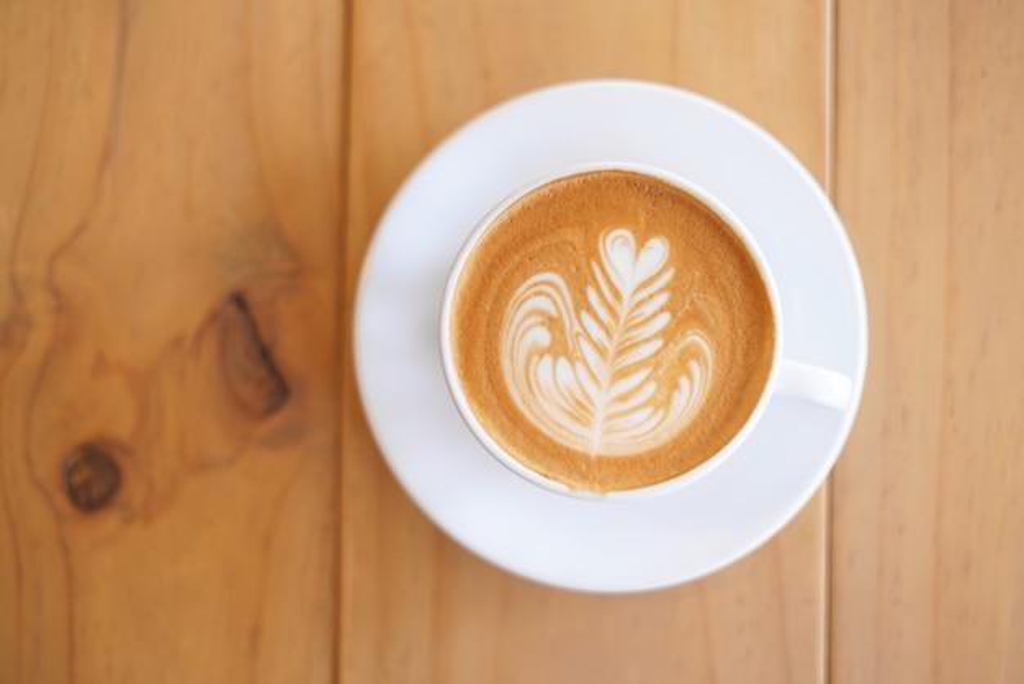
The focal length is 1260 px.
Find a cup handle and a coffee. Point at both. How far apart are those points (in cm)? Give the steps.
Cup handle: at (813, 385), depth ≈ 35.7 cm
Coffee: at (612, 331), depth ≈ 35.9 cm
Difference across the image ≈ 5.9 cm
Depth difference = 35.9 − 35.7 = 0.2 cm
Straight-line distance = √(difference across the image² + depth difference²) = √(5.9² + 0.2²) = 5.9 cm
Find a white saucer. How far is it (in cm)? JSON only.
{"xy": [542, 513], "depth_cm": 38.0}
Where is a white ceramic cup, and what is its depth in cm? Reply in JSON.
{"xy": [774, 385], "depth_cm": 35.5}
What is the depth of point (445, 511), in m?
0.377
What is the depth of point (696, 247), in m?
0.360
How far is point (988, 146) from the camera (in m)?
0.411
